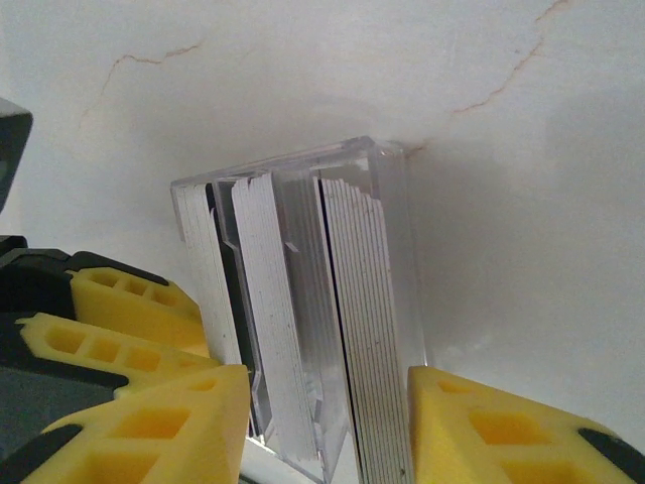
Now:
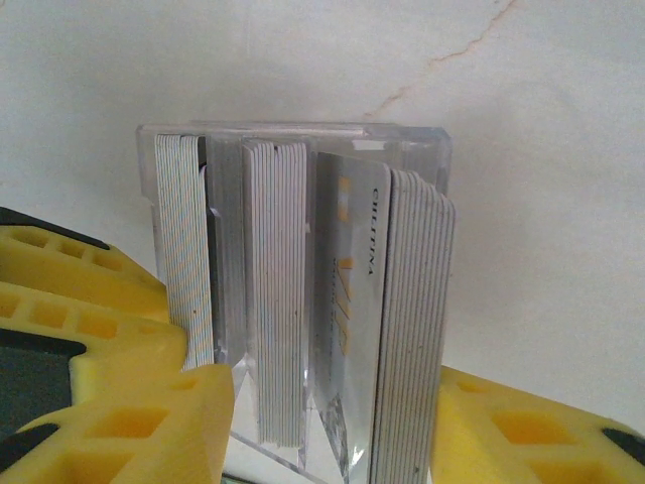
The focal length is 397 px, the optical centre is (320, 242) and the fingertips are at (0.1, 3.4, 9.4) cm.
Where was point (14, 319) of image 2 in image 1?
[77, 354]
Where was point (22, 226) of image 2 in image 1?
[100, 268]
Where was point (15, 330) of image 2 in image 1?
[76, 365]
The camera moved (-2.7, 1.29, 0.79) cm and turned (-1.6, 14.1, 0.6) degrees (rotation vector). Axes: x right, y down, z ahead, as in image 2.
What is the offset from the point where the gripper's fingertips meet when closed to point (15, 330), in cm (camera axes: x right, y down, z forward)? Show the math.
Same point in image 1: (76, 365)
Lens distortion: small
Corrected for the turn = (76, 365) rotated by (1.6, -14.1, -0.6) degrees = (-81, 382)
Shift in x = -81 − 15 = -96 px
Pixels from centre = -81 − 320 = -401 px
Depth = (focal length × move right − pixels from centre × move ahead) / shift = (397 × (-2.7) − (-401) × 0.79) / (-96) = (-1071.9 − (-316.79)) / (-96) = -755.11 / (-96) = 7.9 cm
Right of the camera = (x − centre x) × depth / focal length = (15 − 320) × 7.9 / 397 = -6.1 cm
Down from the camera = (y − centre y) × depth / focal length = (330 − 242) × 7.9 / 397 = 1.8 cm
Offset = (right, down, depth) − fingertips = (-6.1, 1.8, 7.9) − (0.1, 3.4, 9.4) = (-6.2, -1.6, -1.5) cm
Between the fingers? no
